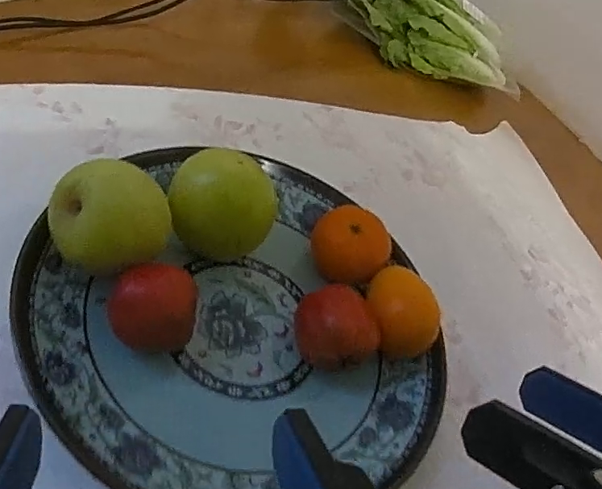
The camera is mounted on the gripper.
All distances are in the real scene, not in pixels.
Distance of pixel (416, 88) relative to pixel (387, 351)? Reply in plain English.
Best guess: 33.7 cm.
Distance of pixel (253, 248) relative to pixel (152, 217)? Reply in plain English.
Best guess: 5.0 cm.
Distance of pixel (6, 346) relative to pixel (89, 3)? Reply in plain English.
Best guess: 34.8 cm.
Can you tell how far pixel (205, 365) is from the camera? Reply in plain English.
It's 17.4 cm away.
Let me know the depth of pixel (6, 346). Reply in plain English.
Looks like 15.0 cm.
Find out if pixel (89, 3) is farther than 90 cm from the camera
No
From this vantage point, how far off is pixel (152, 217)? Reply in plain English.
Depth: 16.4 cm.
